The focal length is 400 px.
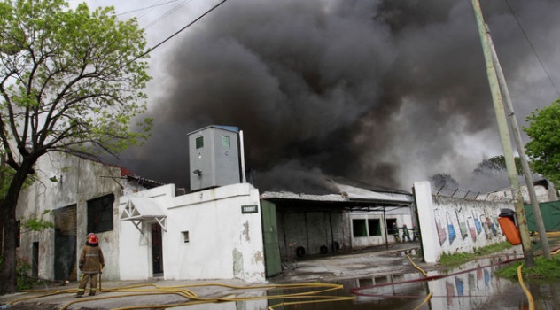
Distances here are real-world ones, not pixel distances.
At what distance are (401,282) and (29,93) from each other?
13474 mm

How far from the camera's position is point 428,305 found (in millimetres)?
6184

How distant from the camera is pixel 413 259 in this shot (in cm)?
1468

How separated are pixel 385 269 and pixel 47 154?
19701 millimetres

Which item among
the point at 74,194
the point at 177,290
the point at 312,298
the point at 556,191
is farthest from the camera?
the point at 556,191

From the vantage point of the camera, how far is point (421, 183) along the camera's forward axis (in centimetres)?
1362

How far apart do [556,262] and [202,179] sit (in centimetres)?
1020

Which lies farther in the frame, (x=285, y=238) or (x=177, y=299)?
(x=285, y=238)

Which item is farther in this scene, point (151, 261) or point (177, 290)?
point (151, 261)

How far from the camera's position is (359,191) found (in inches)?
1161

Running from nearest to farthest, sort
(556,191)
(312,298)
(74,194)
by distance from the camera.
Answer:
(312,298)
(74,194)
(556,191)

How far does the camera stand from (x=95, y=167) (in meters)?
18.5

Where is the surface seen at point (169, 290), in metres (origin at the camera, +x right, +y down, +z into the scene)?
(-2.75, 3.39, 9.89)

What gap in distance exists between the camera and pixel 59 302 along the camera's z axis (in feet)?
35.2

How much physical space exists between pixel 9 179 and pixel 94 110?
6.60m

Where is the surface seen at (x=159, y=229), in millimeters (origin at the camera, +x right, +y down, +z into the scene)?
(-5003, 3097, 16406)

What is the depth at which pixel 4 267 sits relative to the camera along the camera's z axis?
1396 cm

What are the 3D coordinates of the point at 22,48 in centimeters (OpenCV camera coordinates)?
(-891, -369, 1373)

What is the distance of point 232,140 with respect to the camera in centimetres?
1489

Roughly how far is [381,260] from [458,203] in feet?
14.0

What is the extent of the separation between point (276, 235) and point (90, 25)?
9490 mm

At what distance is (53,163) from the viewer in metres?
21.9
